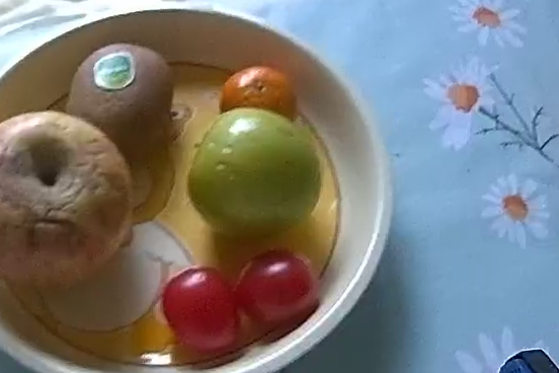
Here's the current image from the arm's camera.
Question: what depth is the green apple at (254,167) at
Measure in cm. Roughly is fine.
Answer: 24 centimeters

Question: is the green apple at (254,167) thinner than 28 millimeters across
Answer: No

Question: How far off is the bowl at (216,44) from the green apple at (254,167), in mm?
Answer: 106 millimeters

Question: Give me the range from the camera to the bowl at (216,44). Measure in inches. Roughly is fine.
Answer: 13 inches

